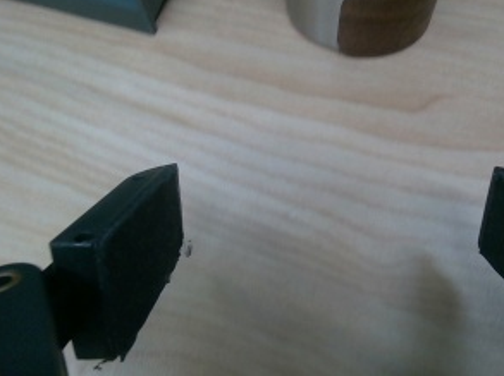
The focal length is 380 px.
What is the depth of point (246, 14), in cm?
17.4
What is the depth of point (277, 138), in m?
0.138
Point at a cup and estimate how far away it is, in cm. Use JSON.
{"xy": [362, 6], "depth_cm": 13.6}
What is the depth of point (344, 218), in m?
0.122
